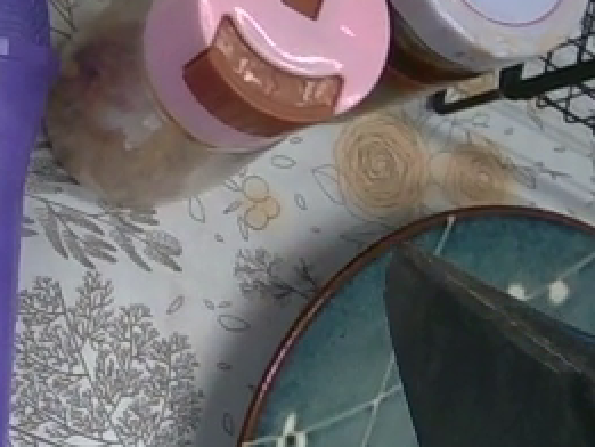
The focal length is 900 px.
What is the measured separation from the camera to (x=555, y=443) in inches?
3.92

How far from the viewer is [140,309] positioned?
279mm

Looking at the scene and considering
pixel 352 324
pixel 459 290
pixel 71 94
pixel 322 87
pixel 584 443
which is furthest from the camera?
pixel 352 324

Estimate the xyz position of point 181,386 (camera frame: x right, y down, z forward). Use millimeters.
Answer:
(-37, 51, 284)

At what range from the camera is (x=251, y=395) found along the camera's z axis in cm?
29.6

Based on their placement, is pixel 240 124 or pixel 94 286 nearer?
pixel 240 124

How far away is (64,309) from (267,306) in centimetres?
6.9

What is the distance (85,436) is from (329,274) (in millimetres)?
99

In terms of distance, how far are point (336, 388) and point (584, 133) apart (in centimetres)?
15.7

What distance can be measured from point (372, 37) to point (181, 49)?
0.140ft

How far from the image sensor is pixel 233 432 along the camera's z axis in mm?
291

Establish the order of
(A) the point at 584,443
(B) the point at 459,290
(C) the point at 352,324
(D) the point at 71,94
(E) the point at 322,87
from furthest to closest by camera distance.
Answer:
(C) the point at 352,324 → (D) the point at 71,94 → (E) the point at 322,87 → (B) the point at 459,290 → (A) the point at 584,443

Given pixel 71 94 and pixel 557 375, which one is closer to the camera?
pixel 557 375

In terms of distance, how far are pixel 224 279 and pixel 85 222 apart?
50mm

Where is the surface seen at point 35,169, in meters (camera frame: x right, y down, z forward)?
(-0.080, -0.016, 0.267)

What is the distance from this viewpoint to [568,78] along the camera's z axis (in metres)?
0.28

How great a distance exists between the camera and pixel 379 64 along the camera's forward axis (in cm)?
20.0

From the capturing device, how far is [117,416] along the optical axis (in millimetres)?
273

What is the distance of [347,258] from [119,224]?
0.272 feet

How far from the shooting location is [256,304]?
299 millimetres

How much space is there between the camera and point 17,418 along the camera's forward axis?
258 mm

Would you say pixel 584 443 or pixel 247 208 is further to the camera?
pixel 247 208

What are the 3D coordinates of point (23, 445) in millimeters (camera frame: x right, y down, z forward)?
(-80, 66, 259)
